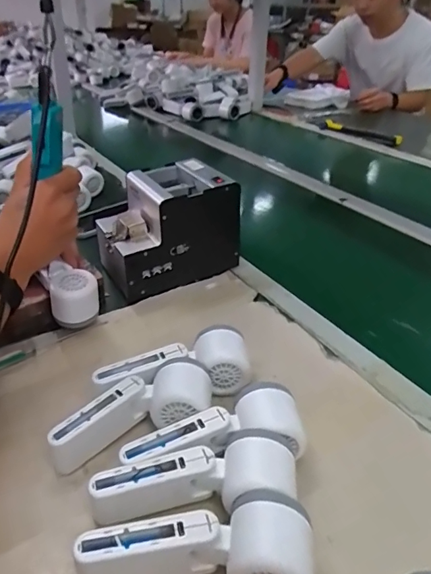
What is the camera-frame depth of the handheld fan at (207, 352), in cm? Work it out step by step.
Edge pixels: (92, 375), (250, 375)
True span across the view ≈ 16.8 cm
Apparent span = 250 − 92 = 158 px
Focal length ≈ 470 px
Distance = focal length × true span ÷ apparent span = 470 × 16.8 ÷ 158 = 50.0 cm
